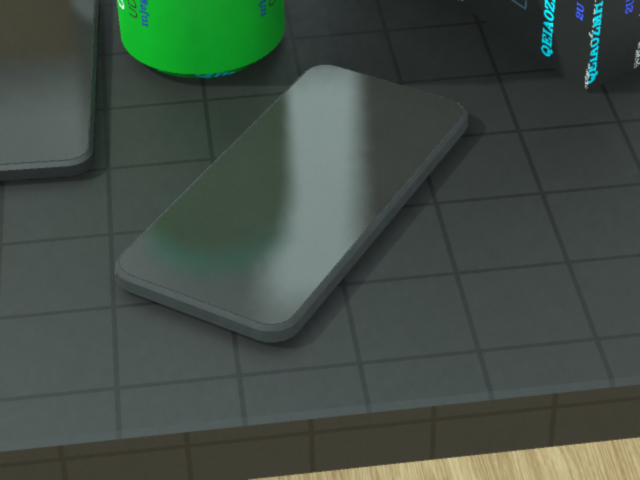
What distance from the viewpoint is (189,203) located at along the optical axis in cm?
61.1

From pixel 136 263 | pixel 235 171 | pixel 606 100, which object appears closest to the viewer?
pixel 136 263

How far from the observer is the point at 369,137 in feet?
2.101

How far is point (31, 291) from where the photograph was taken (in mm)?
587

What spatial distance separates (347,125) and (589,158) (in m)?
0.096

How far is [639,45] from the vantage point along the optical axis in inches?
26.70

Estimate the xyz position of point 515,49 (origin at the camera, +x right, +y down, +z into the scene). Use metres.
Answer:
(0.084, -0.082, 0.701)

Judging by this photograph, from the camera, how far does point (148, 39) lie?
2.223ft

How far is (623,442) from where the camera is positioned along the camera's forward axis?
153.6 centimetres

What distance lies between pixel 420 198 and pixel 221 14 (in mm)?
117

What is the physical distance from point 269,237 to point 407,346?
0.070 m

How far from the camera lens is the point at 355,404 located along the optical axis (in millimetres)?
539

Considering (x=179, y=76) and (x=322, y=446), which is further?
(x=179, y=76)

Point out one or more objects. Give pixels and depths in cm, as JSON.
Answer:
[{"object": "phone", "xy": [292, 203], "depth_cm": 60.9}]

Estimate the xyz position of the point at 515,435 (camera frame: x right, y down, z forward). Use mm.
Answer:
(66, 66, 555)

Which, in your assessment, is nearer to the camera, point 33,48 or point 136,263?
point 136,263

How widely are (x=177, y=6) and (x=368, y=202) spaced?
0.401ft

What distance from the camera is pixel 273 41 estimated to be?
2.272 ft
